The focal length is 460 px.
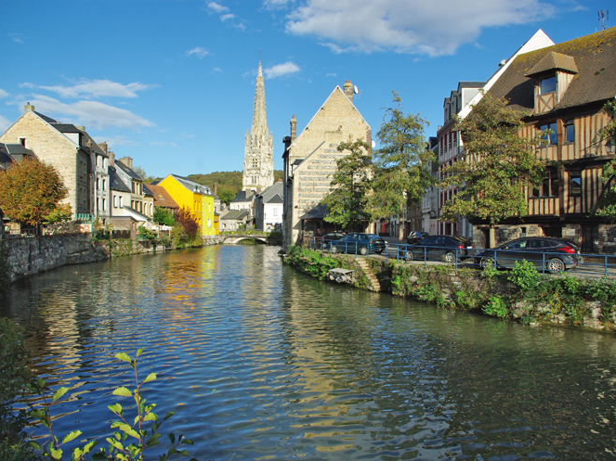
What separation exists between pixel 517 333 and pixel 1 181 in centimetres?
3257

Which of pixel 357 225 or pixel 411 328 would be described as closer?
pixel 411 328

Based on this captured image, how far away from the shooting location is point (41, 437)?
277 inches

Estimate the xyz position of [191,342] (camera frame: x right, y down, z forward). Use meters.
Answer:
(-3.24, 3.14, 12.66)

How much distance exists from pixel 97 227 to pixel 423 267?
114 feet

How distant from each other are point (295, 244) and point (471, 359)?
30.8m

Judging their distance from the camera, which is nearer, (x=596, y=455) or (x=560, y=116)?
(x=596, y=455)

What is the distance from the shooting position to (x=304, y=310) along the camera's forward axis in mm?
18035

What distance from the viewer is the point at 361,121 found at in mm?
44770

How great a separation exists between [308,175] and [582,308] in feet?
97.2

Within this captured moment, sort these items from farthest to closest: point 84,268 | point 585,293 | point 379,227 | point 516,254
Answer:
1. point 379,227
2. point 84,268
3. point 516,254
4. point 585,293

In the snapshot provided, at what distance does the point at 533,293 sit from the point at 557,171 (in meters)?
12.0

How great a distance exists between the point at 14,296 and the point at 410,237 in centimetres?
3298

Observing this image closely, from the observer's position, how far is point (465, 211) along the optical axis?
2295 centimetres

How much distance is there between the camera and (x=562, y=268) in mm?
17433

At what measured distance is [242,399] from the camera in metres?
8.65

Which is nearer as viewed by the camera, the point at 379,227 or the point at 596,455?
the point at 596,455

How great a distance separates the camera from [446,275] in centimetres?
1886

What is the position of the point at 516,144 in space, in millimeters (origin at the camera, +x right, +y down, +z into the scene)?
(10036, -4171, 22372)

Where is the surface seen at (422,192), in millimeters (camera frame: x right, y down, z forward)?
(7622, -2544, 30772)

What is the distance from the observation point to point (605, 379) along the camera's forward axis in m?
9.96

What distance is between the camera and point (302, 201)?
42.3m

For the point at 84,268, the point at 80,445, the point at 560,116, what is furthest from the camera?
the point at 84,268
